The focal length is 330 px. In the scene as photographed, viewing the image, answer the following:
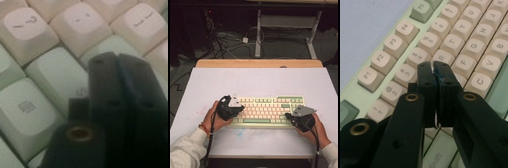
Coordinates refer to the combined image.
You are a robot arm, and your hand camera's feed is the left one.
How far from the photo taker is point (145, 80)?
0.087m

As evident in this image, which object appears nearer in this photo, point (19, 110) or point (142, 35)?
point (19, 110)

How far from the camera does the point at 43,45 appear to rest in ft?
0.380

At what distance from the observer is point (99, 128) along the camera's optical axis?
73 mm

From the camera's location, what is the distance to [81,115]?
0.083 meters

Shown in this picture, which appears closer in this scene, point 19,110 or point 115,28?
point 19,110

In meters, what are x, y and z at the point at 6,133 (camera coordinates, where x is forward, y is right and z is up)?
(0.103, -0.024, -0.015)

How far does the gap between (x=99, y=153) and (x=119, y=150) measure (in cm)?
1.4

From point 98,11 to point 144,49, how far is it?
2.4 cm

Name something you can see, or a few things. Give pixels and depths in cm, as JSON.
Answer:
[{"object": "keys", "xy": [70, 5], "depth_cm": 12.7}]

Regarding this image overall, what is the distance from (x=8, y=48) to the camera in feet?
0.381

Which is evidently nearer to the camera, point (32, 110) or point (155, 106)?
point (155, 106)

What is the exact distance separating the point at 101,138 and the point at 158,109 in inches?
0.62

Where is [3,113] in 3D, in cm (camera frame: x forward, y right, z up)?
(10.2, -2.4, -0.9)

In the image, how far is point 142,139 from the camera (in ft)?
0.251

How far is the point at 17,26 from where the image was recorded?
115 millimetres

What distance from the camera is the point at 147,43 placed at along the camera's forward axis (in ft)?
0.404
